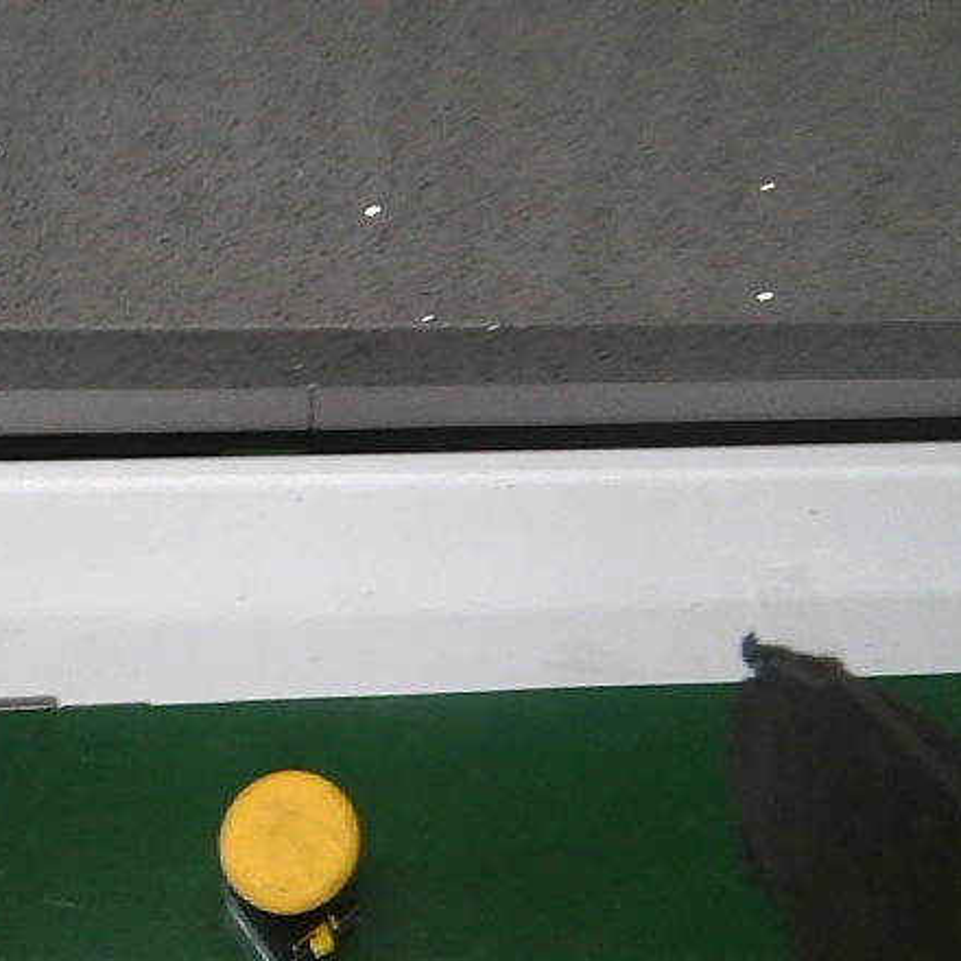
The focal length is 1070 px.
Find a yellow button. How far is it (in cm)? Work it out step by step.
Location: (287, 841)
Opposite edges: (289, 772), (289, 914)
Apparent size = 914 - 772 = 142 px
Physical size: about 3.8 cm
Distance from the camera = focal length * physical size / apparent size = 1070 * 3.8 / 142 = 28.6 cm
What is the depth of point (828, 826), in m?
0.09
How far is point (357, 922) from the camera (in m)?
0.34
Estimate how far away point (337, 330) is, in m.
0.48
